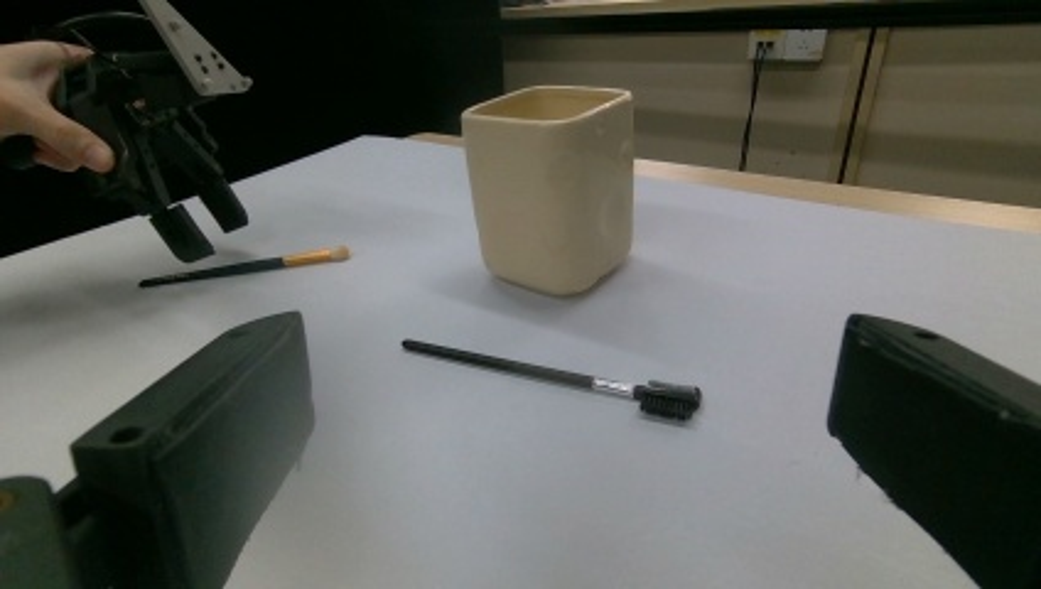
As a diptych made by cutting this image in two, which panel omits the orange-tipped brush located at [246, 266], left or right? Right
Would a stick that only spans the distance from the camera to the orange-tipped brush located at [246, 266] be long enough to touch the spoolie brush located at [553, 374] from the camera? Yes
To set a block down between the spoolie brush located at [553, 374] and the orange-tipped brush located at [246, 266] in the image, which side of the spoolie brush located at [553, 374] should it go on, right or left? Left
